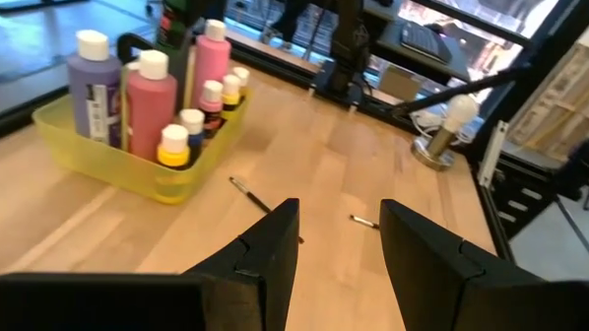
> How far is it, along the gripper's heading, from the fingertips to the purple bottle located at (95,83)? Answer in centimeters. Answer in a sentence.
The approach depth from the fingertips to the purple bottle located at (95,83) is about 24.1 centimeters.
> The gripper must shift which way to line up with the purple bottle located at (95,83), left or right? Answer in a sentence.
The side of the gripper that the purple bottle located at (95,83) is on is the left.
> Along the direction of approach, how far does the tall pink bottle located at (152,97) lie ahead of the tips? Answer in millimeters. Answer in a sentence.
The axial distance from the jaws to the tall pink bottle located at (152,97) is 240 millimeters.
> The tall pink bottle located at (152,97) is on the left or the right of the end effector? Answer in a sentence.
Relative to the gripper, the tall pink bottle located at (152,97) is on the left.
